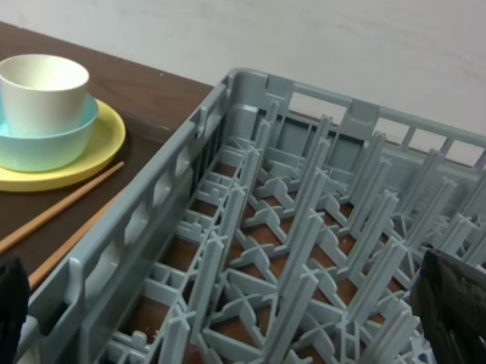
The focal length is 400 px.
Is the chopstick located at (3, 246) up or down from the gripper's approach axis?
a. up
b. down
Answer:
b
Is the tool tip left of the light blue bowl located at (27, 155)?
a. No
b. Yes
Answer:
a
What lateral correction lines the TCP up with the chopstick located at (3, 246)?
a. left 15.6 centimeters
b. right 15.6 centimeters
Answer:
a
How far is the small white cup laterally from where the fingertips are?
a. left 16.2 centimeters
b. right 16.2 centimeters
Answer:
a
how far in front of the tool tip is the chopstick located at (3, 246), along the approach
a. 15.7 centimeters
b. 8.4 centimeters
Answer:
a
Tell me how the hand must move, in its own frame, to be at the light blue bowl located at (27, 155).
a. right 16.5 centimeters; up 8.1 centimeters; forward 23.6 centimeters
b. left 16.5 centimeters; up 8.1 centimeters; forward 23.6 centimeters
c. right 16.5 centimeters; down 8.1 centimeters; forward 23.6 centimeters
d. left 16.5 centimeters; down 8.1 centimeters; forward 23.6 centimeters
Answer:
d
